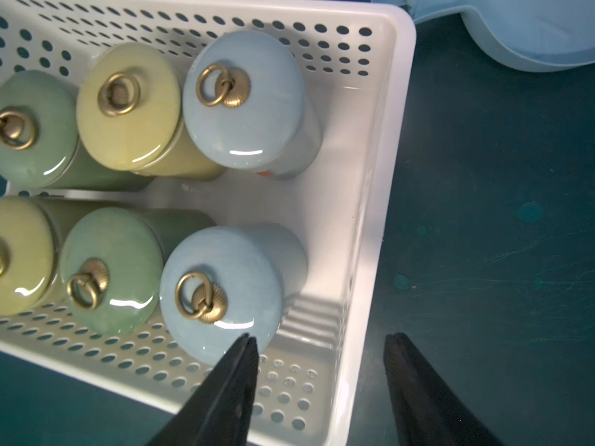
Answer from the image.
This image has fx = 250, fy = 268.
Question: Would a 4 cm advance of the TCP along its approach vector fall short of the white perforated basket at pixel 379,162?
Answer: yes

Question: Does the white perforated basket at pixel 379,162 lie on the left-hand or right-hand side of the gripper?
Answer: Right!

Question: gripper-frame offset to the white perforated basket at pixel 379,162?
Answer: 3.7 cm to the right; 4.7 cm up; 8.4 cm forward

